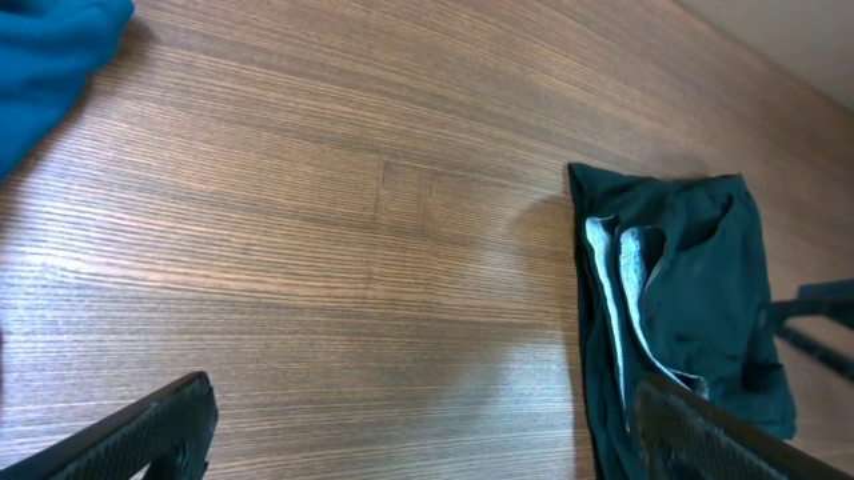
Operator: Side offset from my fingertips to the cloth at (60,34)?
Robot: Left: 16.3 cm.
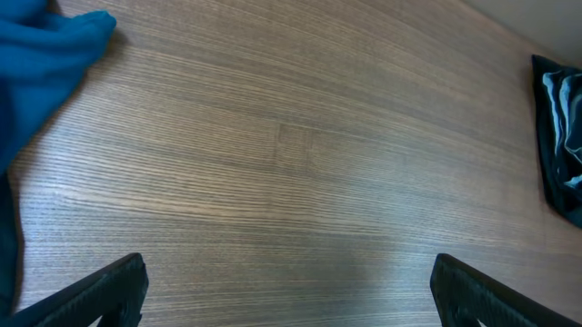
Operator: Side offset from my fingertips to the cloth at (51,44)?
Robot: Left: 15.6 cm.
